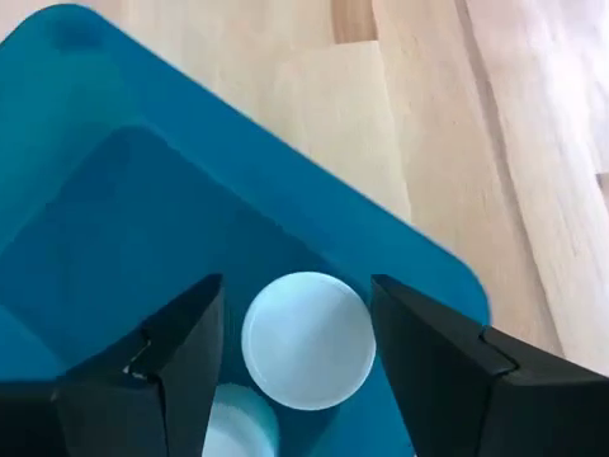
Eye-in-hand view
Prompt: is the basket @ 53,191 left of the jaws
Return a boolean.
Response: true

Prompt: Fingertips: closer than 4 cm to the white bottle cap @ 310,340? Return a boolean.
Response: true

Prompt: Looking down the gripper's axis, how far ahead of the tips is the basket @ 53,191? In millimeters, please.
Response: 97

